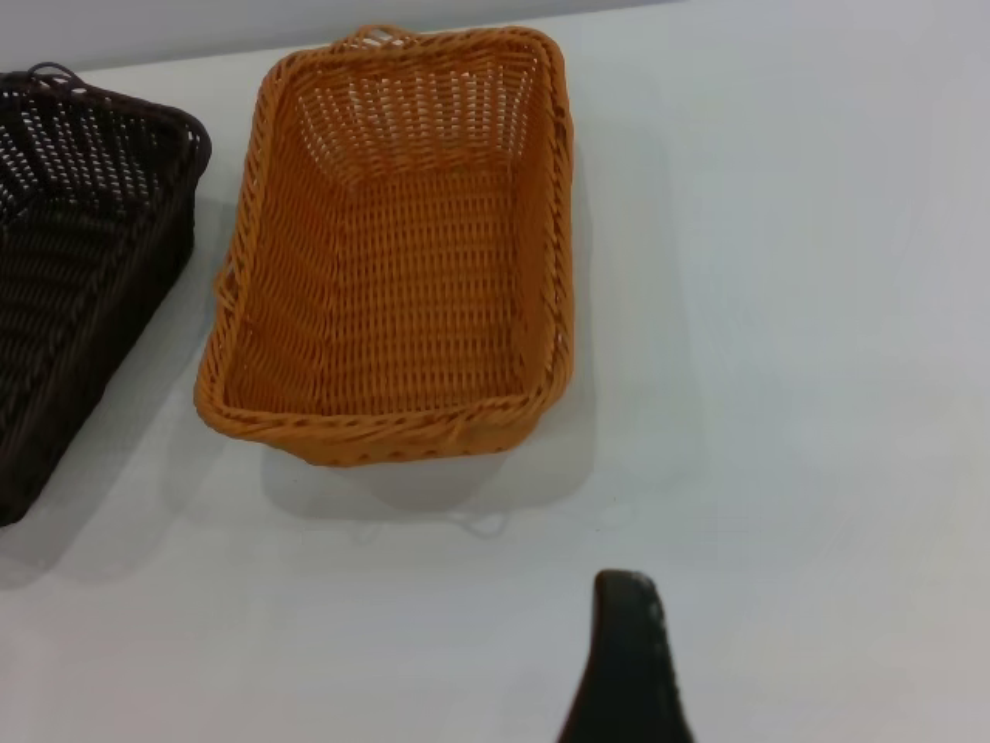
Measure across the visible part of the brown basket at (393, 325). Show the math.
Actual size ≈ 18.4 cm
Edge pixels: (232, 244), (570, 248)
Apparent size = √((570 − 232)² + (248 − 244)²) = 338 px
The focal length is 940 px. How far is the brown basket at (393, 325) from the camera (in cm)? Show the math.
Distance from the camera = focal length × actual size ÷ apparent size = 940 × 18.4 ÷ 338 = 51.2 cm
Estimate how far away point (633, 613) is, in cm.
11.0
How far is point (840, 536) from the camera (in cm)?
47.4
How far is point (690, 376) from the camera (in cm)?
53.2
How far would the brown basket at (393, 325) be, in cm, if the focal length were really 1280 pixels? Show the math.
Distance from the camera = focal length × actual size ÷ apparent size = 1280 × 18.4 ÷ 338 = 69.7 cm
